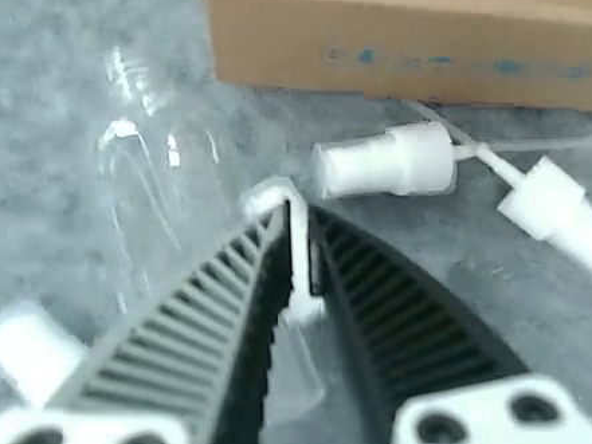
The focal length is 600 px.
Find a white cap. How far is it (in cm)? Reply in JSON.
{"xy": [28, 350], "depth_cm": 14.3}
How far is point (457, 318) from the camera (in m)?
0.096
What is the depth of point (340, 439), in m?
0.160
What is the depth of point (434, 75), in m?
0.179
